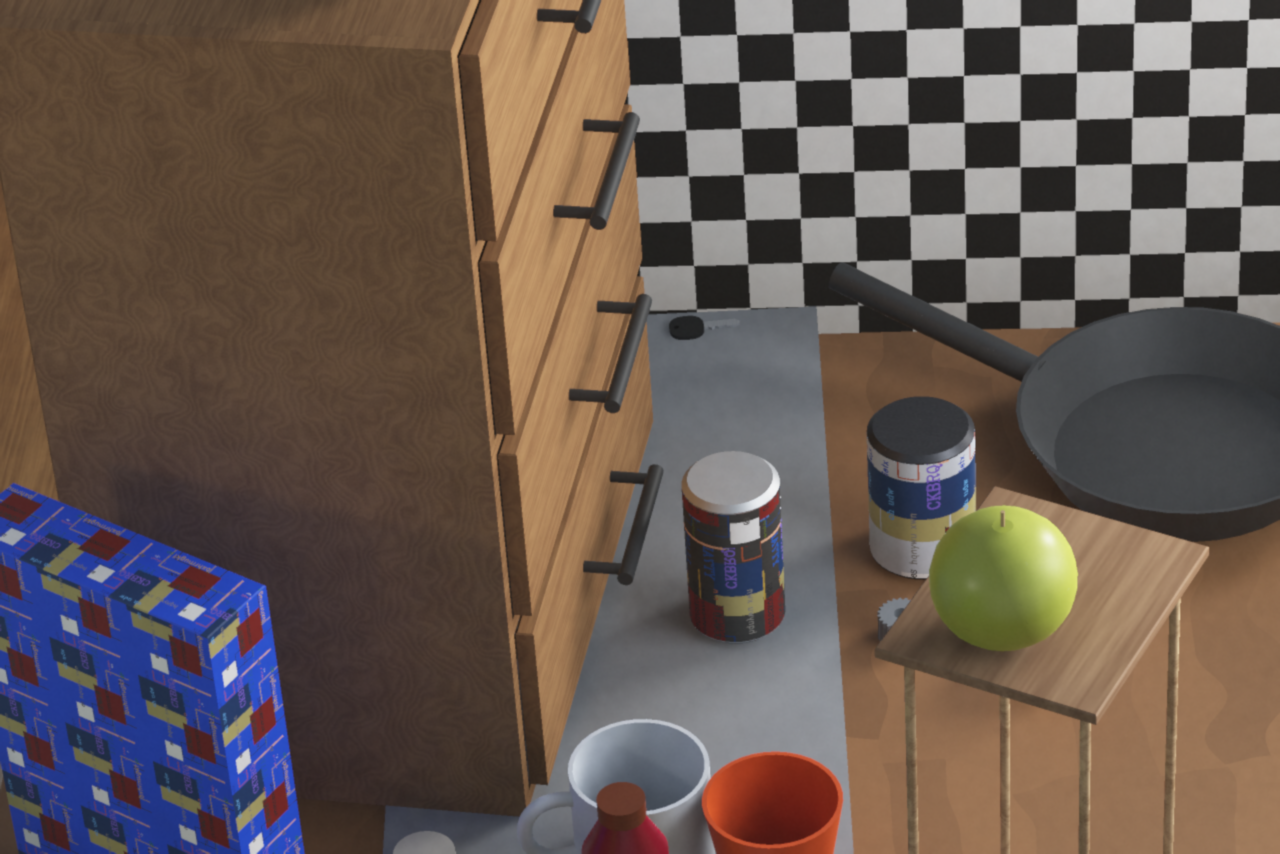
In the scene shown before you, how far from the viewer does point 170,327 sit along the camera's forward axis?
2557 mm

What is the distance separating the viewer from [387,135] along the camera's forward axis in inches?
96.01

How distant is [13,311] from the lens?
442.8 cm

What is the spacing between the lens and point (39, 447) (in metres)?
4.24

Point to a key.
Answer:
(696, 326)

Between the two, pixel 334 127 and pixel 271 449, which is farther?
pixel 271 449

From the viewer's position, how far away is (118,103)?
245.9cm

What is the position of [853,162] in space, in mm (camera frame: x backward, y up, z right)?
(-3306, 207, 167)

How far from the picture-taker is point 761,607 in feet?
9.40

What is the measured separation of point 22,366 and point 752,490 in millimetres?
1692

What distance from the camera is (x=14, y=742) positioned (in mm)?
2627

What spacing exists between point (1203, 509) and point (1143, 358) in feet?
0.54

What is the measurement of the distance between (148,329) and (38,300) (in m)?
0.07

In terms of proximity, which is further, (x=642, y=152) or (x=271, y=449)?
(x=642, y=152)

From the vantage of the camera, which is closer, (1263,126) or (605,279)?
(605,279)

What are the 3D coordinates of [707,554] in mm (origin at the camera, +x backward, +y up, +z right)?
(-2836, -86, 45)

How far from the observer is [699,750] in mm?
2683

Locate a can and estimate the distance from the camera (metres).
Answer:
(733, 547), 2.826 metres

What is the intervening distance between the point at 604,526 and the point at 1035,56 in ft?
1.94
